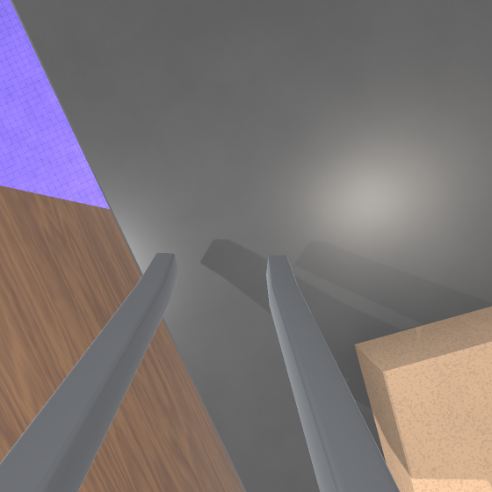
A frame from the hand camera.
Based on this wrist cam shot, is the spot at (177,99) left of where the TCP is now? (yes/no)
Yes.

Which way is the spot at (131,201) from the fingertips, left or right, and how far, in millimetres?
Probably 58 mm left.

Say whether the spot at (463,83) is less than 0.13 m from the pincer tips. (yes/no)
No.

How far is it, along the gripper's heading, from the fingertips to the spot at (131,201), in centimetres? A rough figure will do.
Something like 4 cm.

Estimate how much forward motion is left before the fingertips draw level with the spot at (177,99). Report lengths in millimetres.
76 mm or so.

